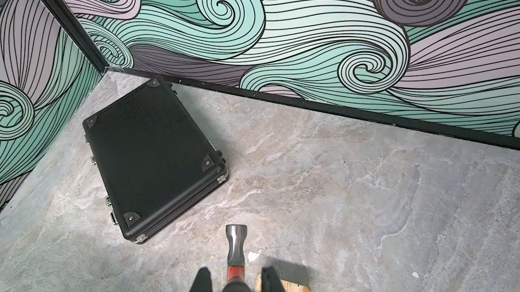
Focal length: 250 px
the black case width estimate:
205 millimetres
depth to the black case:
480 millimetres
